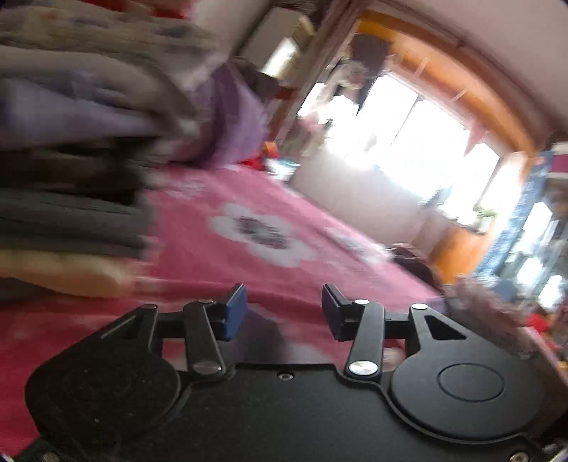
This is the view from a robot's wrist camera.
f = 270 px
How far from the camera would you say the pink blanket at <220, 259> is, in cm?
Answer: Approximately 37 centimeters.
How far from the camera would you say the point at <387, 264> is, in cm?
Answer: Approximately 90 centimeters.
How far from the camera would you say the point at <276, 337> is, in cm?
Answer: Approximately 28 centimeters.
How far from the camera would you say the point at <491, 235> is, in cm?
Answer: Approximately 203 centimeters.
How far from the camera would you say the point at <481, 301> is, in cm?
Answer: Approximately 49 centimeters.
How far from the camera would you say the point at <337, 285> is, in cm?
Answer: Approximately 50 centimeters.
